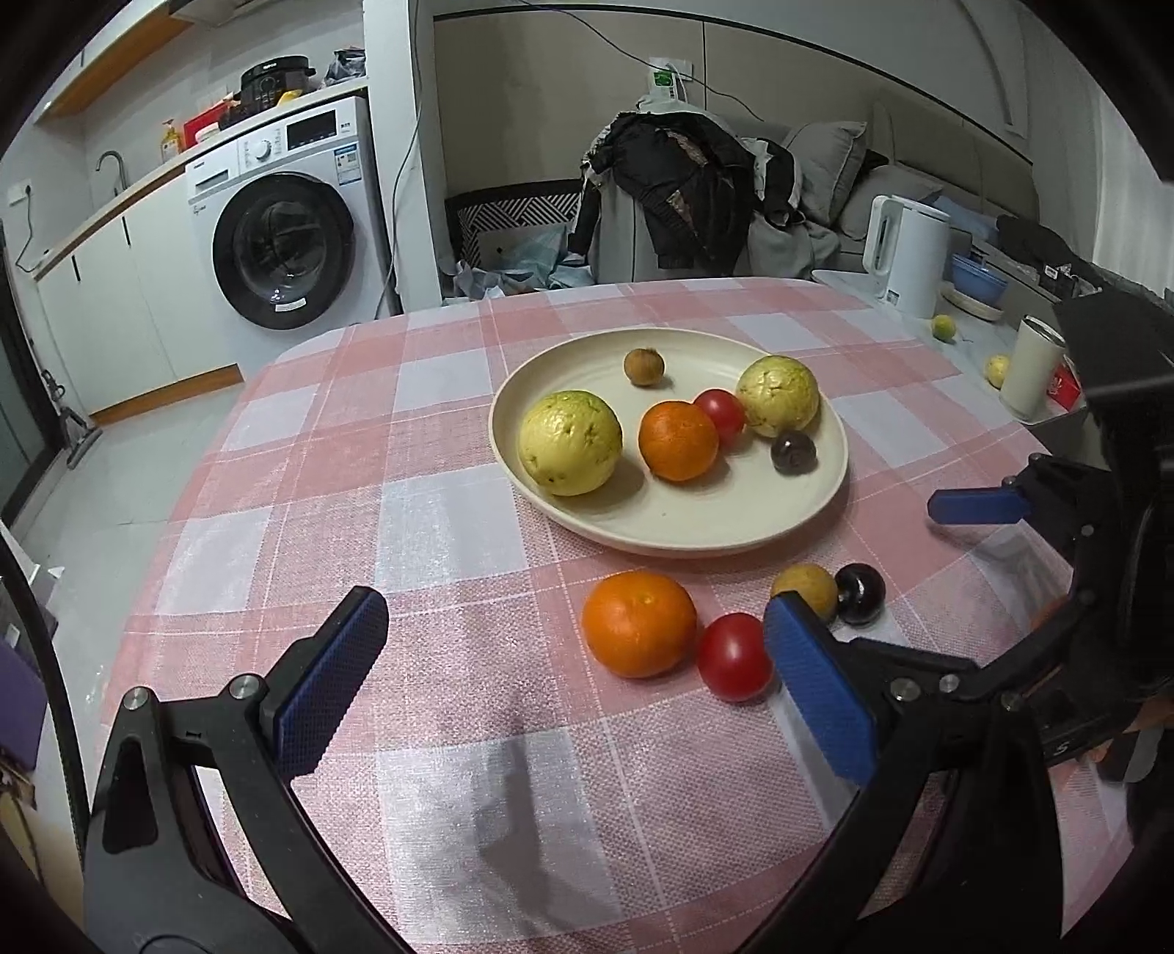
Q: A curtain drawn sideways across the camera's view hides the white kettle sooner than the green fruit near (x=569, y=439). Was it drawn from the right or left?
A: right
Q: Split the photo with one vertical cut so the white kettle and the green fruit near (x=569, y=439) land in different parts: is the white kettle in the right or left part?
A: right
